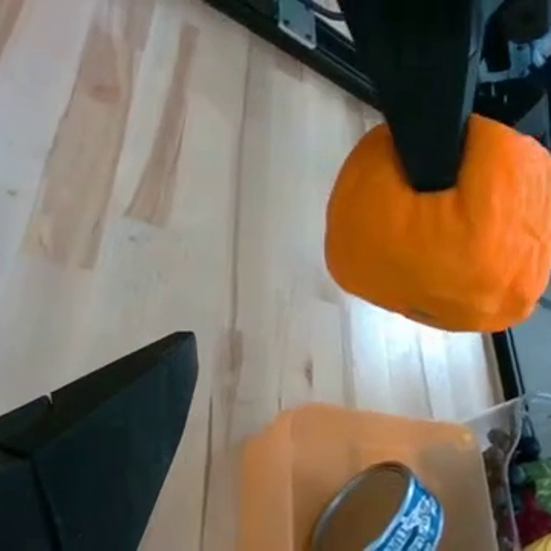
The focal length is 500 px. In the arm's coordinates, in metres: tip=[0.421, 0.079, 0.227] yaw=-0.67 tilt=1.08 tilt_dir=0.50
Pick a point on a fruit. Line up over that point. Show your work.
Fruit: at (444, 230)
Where the gripper would land: (100, 499)
Error right in the picture: about 0.013 m
Error up in the picture: about 0.036 m
Picture right, in the arm's axes = (cos(yaw), sin(yaw)) = (cos(-0.67), sin(-0.67)) = (0.784, -0.621)
Picture up, in the arm's axes = (-sin(yaw), cos(yaw)) = (0.621, 0.784)
Move = error right * picture right + error up * picture up = 0.013 * (0.784, -0.621) + 0.036 * (0.621, 0.784) = (0.033, 0.020) m
Goal = tip + move = (0.421, 0.079) + (0.033, 0.020) = (0.454, 0.099) m
Length of the move = sqrt(0.033^2 + 0.020^2) = 0.039 m
Lined up before moving (within 0.02 m)? 0.039 >= 0.02, so no
